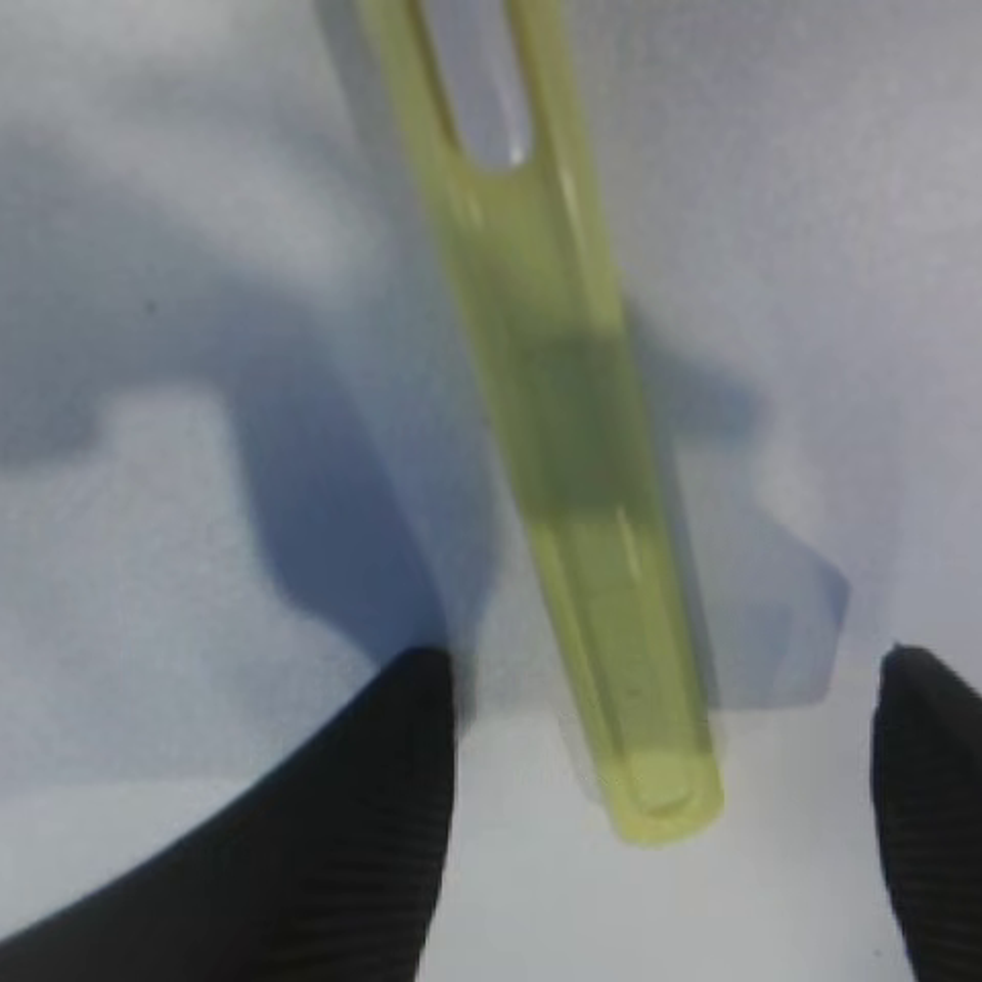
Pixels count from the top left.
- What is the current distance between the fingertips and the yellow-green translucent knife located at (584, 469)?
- 3.6 cm
